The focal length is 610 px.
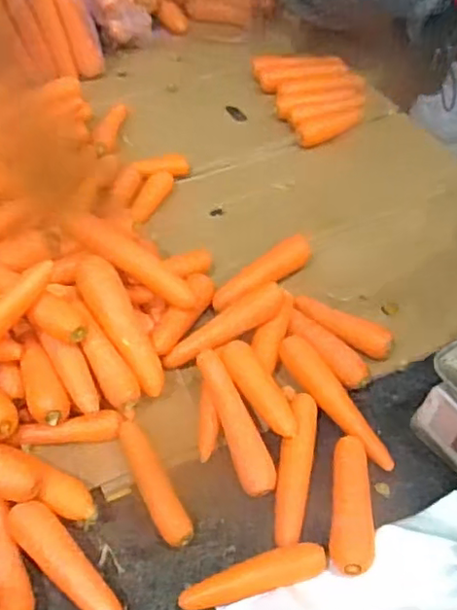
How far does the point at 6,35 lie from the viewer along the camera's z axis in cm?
113.4

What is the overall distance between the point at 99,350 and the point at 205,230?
0.299 metres

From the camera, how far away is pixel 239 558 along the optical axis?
55.5cm

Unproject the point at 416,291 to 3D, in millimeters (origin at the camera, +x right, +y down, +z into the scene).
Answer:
(234, -11, 754)

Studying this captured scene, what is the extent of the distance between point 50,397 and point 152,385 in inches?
4.22

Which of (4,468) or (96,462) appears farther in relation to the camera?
(96,462)

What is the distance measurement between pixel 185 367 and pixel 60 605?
29.1 cm

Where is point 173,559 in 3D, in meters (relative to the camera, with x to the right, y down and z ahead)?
(-0.054, 0.251, 0.566)

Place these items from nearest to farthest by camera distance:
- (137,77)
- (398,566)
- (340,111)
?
1. (398,566)
2. (340,111)
3. (137,77)

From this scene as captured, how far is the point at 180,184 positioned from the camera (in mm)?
967

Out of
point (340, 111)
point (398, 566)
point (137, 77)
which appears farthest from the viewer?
point (137, 77)

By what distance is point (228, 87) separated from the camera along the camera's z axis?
3.793 ft

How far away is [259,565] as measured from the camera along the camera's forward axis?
1.733ft

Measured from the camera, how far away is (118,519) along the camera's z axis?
23.78 inches

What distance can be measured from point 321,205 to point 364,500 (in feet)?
1.589

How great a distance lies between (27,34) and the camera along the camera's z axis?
1.138 m

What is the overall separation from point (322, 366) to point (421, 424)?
12.7cm

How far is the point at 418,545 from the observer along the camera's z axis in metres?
0.528

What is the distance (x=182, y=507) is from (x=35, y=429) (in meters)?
0.186

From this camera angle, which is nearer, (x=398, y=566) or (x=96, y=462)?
(x=398, y=566)

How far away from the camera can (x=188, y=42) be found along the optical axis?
1.278 meters

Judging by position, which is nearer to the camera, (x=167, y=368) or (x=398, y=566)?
(x=398, y=566)

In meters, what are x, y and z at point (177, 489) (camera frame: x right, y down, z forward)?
(-0.053, 0.194, 0.613)
